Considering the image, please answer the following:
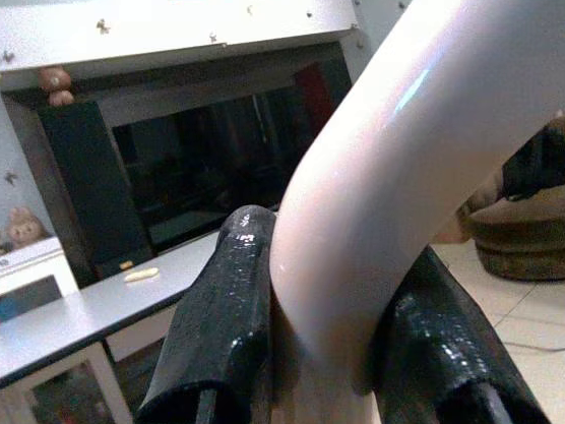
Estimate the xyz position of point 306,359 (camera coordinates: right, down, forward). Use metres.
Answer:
(0.004, 0.023, 0.066)

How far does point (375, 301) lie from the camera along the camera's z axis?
0.063m

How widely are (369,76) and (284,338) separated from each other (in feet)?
0.143

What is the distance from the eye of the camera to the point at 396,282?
6.3 centimetres

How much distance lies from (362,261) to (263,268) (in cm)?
1.7

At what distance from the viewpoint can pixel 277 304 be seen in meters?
0.065

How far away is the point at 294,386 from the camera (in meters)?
0.068

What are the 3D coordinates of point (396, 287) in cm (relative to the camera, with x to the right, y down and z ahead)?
(1.7, 1.1, 6.4)

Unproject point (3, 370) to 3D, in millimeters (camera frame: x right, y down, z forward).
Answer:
(-591, 335, 882)

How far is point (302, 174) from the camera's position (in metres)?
0.065

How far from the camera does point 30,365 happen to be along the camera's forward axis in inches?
34.43

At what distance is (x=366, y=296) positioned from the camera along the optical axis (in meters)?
0.062

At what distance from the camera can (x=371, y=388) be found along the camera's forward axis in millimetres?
72

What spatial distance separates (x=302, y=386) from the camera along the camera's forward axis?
0.224 feet
